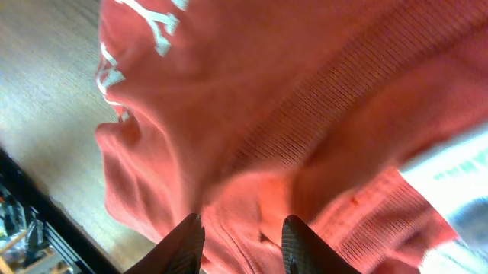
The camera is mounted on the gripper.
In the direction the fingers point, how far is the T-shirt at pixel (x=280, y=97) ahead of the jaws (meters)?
~0.029 m.
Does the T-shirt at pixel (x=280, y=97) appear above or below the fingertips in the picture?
Above.
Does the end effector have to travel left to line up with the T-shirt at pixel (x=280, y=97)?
No.
